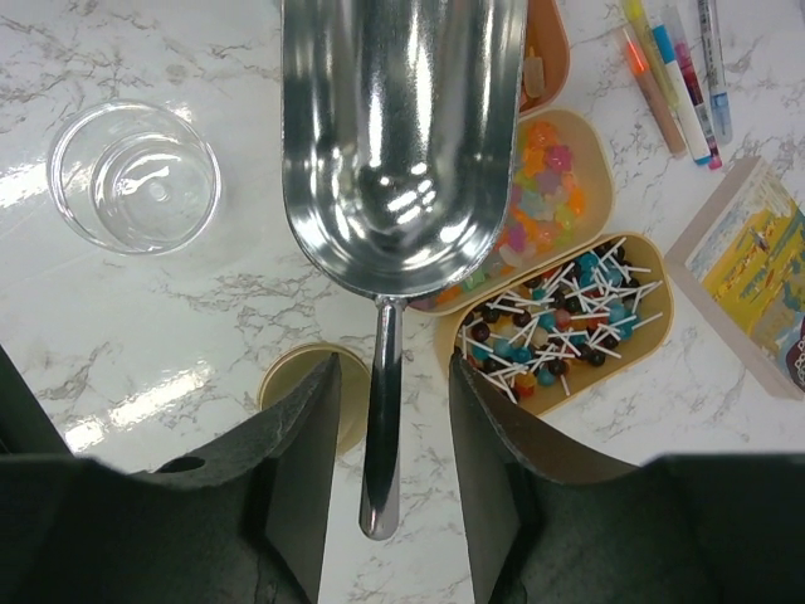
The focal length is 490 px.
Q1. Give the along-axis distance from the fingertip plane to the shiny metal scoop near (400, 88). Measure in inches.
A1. I'd say 1.4in.

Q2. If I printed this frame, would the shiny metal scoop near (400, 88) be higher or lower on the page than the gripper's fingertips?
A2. In the frame, the shiny metal scoop near (400, 88) appears higher than the gripper's fingertips.

